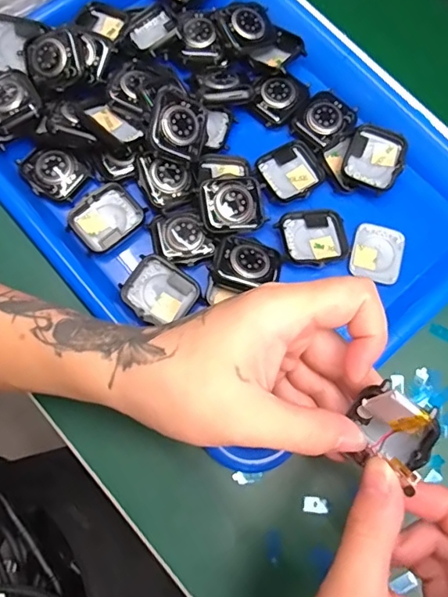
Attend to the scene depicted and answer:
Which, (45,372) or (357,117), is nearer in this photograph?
(45,372)

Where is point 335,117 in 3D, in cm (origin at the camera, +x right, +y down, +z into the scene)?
(7.9, -12.8, 34.3)

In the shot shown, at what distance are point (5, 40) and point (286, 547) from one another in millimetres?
372

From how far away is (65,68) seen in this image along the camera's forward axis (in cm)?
32.6

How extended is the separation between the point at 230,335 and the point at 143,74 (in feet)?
0.714

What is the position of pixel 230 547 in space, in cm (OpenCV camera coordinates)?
(0.4, 14.6, 29.7)

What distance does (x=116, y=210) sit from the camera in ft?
1.094

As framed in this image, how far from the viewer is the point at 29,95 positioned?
1.075ft

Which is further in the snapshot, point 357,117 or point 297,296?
point 357,117

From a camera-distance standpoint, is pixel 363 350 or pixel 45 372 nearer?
pixel 363 350

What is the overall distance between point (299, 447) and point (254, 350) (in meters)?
0.048

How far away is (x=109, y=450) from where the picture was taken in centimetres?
30.1

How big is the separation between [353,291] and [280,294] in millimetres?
31

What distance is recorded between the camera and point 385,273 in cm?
32.4

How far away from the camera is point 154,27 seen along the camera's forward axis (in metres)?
0.359

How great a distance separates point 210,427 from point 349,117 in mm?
245

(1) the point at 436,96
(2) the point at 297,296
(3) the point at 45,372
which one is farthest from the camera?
(1) the point at 436,96

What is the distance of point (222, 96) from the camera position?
33.2cm

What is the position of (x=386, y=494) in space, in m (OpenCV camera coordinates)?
(0.070, 0.084, 0.213)

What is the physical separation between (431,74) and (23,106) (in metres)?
0.452

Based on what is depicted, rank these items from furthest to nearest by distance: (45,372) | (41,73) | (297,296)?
(41,73) > (45,372) > (297,296)

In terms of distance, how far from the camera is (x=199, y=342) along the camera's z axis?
21.7 centimetres

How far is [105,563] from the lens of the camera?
38.3cm
